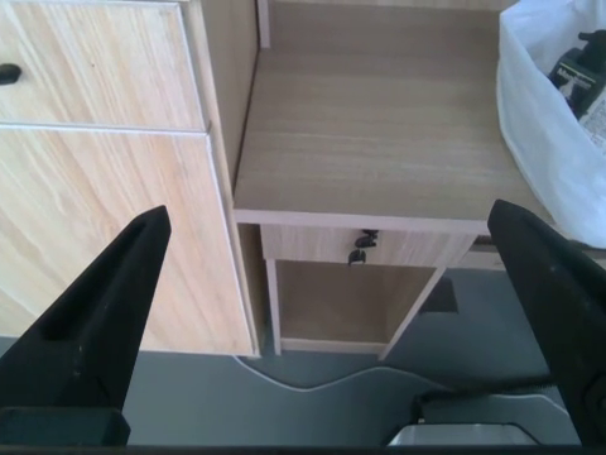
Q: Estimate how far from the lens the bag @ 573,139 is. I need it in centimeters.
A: 45.2 centimeters
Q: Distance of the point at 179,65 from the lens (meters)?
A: 0.348 meters
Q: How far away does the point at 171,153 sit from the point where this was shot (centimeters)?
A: 43.4 centimeters
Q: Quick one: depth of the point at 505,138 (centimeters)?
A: 56.5 centimeters
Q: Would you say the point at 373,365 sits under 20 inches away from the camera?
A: No
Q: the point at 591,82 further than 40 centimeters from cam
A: Yes
